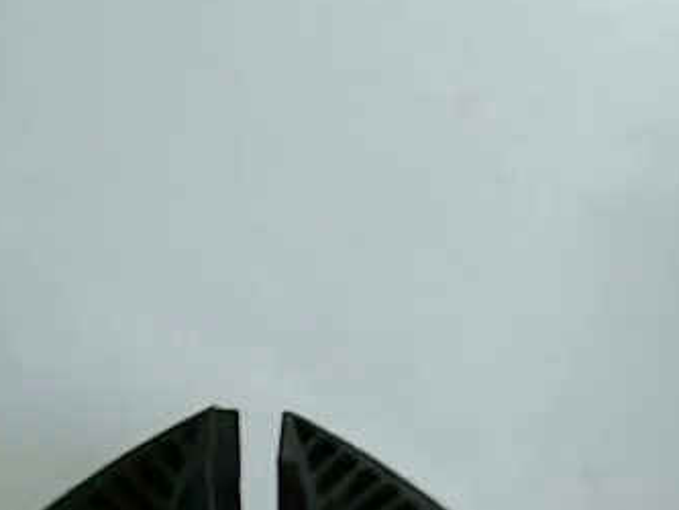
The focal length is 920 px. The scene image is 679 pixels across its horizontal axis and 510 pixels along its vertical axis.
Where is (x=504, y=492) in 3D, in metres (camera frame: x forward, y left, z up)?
(0.223, -0.040, -0.057)

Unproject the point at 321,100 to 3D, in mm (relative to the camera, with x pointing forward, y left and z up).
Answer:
(336, 7, 56)

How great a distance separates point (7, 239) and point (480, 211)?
0.149 meters

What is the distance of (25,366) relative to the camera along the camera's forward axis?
0.802 ft

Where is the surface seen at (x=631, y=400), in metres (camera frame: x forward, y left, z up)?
(0.245, -0.076, -0.038)

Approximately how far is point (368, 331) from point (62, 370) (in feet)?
0.278

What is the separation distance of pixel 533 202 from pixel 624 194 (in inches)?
1.26

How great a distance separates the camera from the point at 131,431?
0.232 meters

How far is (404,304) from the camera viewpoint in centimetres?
26.6

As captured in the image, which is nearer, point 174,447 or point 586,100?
point 174,447

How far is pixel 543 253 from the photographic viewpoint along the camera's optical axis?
284mm

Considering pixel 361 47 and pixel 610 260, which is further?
pixel 361 47

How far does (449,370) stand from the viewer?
0.817ft

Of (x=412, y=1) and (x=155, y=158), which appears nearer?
(x=155, y=158)

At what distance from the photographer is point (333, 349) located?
9.95 inches

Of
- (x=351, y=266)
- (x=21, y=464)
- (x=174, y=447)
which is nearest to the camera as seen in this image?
(x=174, y=447)

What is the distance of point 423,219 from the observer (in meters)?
0.292

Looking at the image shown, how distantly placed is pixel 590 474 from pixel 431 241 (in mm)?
88

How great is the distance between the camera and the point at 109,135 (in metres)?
0.317

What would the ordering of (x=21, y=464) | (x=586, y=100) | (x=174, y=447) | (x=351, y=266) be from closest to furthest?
(x=174, y=447) < (x=21, y=464) < (x=351, y=266) < (x=586, y=100)

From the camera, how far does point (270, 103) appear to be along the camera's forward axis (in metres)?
0.335

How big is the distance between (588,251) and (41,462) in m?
0.170

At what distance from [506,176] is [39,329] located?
0.158 meters
